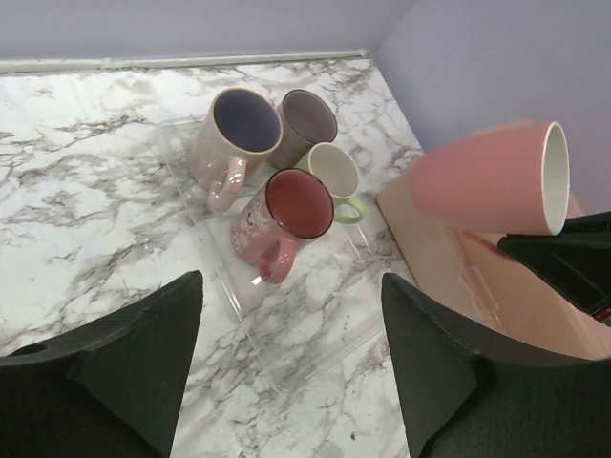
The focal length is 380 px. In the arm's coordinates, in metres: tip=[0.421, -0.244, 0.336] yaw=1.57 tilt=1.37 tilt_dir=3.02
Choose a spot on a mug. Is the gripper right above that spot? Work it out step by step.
Mug: at (241, 131)
Spot straight below the gripper: (151, 365)
Offset right in the picture ≈ 0.039 m
Offset up in the picture ≈ 0.258 m
Picture right, in the arm's axes = (cos(yaw), sin(yaw)) = (cos(1.57), sin(1.57)) = (0.001, 1.000)
Picture up, in the arm's axes = (-sin(yaw), cos(yaw)) = (-1.000, 0.001)
Move = offset right × picture right + offset up × picture up = 0.039 × (0.001, 1.000) + 0.258 × (-1.000, 0.001) = (-0.258, 0.039) m
Target = tip + move = (0.421, -0.244) + (-0.258, 0.039) = (0.163, -0.205) m
Distance to move = √((-0.258)² + 0.039²) = 0.261 m
Lined up (within 0.02 m)? 0.261 ≥ 0.02, so no
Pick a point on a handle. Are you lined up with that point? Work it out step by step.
Handle: at (223, 195)
Spot straight below the gripper: (151, 365)
Offset right in the picture ≈ 0.031 m
Offset up in the picture ≈ 0.173 m
Picture right, in the arm's axes = (cos(yaw), sin(yaw)) = (cos(1.57), sin(1.57)) = (0.001, 1.000)
Picture up, in the arm's axes = (-sin(yaw), cos(yaw)) = (-1.000, 0.001)
Move = offset right × picture right + offset up × picture up = 0.031 × (0.001, 1.000) + 0.173 × (-1.000, 0.001) = (-0.173, 0.031) m
Target = tip + move = (0.421, -0.244) + (-0.173, 0.031) = (0.248, -0.213) m
Distance to move = √((-0.173)² + 0.031²) = 0.176 m
Lined up (within 0.02 m)? 0.176 ≥ 0.02, so no
